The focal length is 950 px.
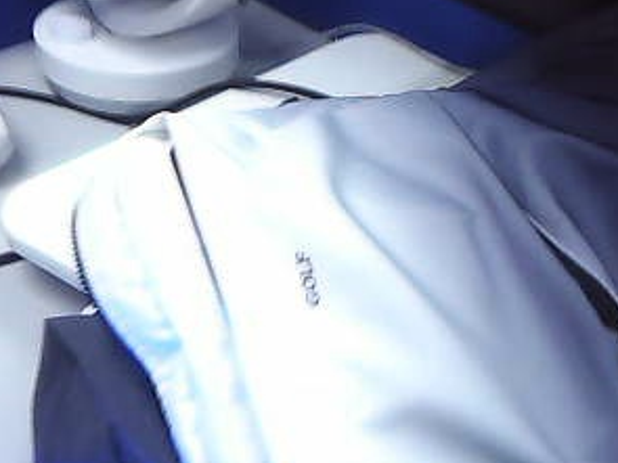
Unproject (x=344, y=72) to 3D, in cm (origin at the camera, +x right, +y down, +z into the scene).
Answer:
(3.5, -15.5, 93.4)

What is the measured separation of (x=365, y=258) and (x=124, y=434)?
0.160 m

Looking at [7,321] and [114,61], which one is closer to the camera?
[7,321]

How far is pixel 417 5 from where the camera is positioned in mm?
986

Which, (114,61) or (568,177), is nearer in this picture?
(568,177)

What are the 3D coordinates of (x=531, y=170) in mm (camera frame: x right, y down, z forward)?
(121, -33, 522)

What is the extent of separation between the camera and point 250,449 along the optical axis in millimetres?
454

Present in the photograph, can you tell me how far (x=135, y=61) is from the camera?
3.015ft

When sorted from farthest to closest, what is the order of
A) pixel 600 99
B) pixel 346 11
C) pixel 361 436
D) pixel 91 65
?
pixel 346 11
pixel 91 65
pixel 600 99
pixel 361 436

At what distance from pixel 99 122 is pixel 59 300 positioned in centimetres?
25.5

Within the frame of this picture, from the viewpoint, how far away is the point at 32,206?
73.3 cm

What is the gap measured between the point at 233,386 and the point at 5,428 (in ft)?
0.823

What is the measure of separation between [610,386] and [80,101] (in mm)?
645

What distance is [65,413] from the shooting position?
0.536 meters

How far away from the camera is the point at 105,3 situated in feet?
3.147

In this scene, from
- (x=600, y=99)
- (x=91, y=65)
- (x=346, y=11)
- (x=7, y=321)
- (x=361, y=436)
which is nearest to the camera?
(x=361, y=436)

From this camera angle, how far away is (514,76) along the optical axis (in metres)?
0.630

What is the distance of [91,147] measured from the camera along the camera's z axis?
89.9 cm

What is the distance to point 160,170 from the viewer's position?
502mm

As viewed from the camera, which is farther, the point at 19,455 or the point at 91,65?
the point at 91,65

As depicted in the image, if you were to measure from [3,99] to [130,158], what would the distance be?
1.640 feet

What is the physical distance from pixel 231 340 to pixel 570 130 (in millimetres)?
226

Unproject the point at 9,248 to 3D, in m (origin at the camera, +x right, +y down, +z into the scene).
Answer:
(-0.246, 0.014, 0.782)
